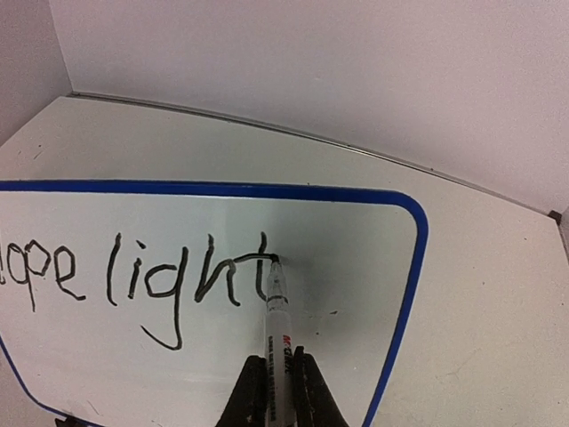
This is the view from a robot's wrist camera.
Is the camera closer to the point at (68, 409) than to the point at (206, 151)? Write 1 for yes and 0 for no.
Answer:
1
Give the depth of the point at (52, 26) relative to the camera. [inches]
Answer:
Around 19.1 inches.
Find the depth of the point at (268, 329). [inches]
Answer:
That's 4.1 inches.
Q: distance between the point at (31, 286) and the point at (68, 409) in inches?
Answer:
approx 5.2 inches
Report the depth value at the point at (465, 238). [inches]
Answer:
Close to 14.9 inches.
